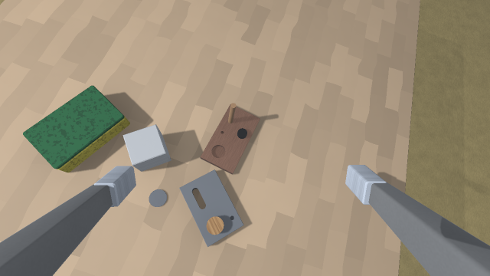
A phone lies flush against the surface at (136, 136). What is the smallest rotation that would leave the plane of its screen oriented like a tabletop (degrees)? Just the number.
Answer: 0
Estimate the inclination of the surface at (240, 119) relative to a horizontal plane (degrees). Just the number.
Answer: 0
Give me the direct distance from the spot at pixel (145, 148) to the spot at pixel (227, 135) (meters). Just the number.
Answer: 0.117
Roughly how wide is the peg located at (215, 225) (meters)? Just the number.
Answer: 0.022
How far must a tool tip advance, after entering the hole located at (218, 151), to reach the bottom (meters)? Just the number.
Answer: 0.005
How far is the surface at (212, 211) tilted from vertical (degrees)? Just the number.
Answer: 90
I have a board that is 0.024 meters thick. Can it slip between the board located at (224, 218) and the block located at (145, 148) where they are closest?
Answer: Yep.
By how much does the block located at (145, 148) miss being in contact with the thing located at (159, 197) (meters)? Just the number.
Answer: 0.032
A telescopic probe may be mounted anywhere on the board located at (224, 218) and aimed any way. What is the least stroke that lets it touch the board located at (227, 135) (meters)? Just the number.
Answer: 0.007
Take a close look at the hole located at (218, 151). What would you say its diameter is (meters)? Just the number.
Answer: 0.020
